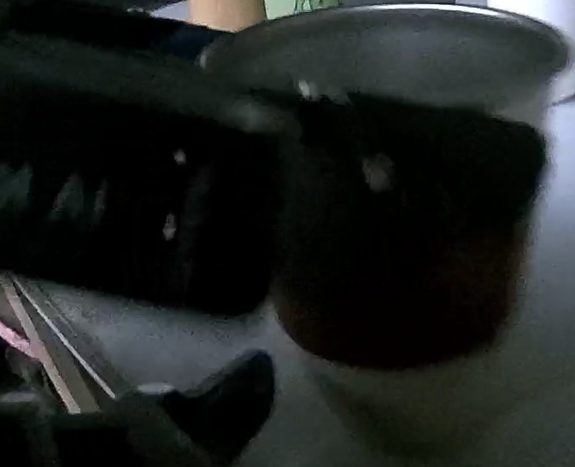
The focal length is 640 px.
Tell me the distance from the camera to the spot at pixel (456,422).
17.3cm
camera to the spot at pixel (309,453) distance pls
17.4cm
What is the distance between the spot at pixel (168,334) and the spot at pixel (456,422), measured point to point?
10.9cm
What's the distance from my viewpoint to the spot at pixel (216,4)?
45.1cm
